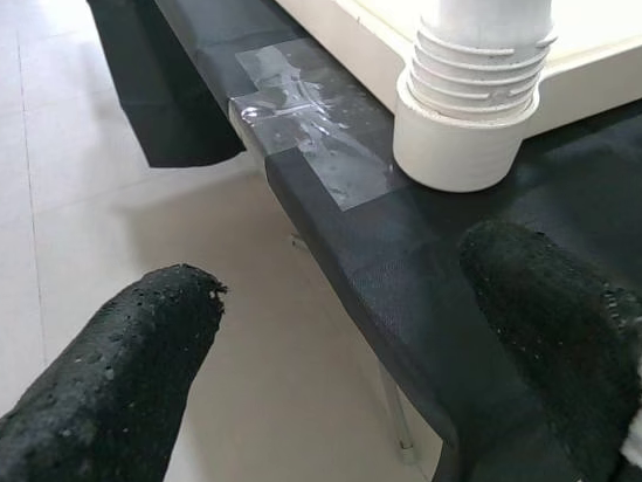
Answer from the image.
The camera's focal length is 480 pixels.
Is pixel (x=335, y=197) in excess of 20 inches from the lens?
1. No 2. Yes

1

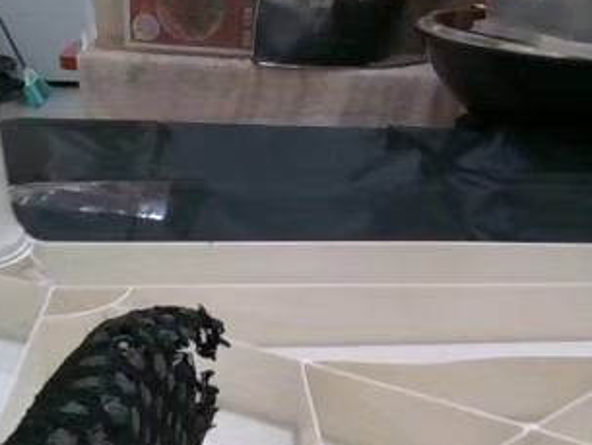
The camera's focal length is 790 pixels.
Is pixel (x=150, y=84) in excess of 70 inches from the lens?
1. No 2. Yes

1

